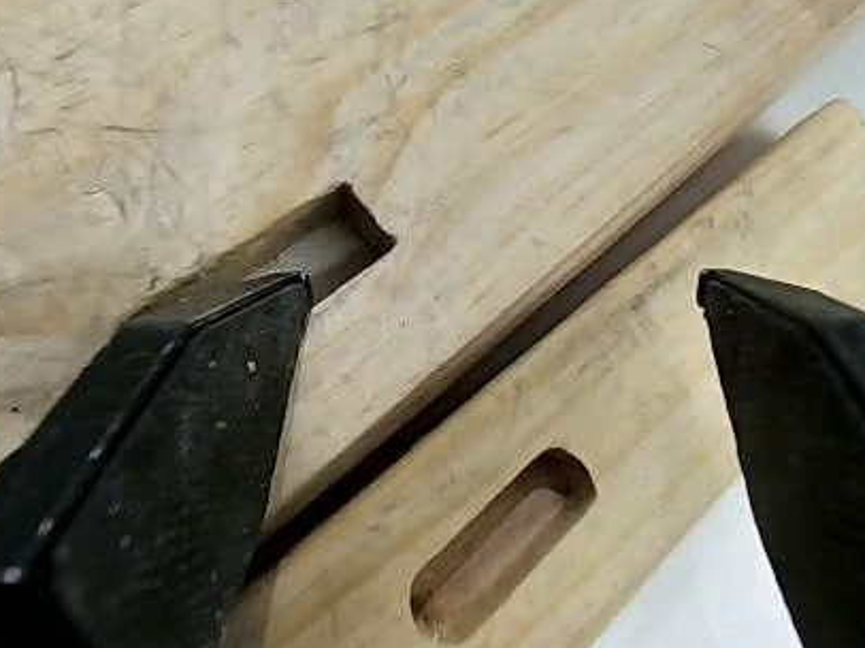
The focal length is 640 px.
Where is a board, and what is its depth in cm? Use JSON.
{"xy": [348, 636], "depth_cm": 8.6}
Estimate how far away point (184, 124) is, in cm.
10.0
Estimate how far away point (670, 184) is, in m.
0.122
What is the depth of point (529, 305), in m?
0.108
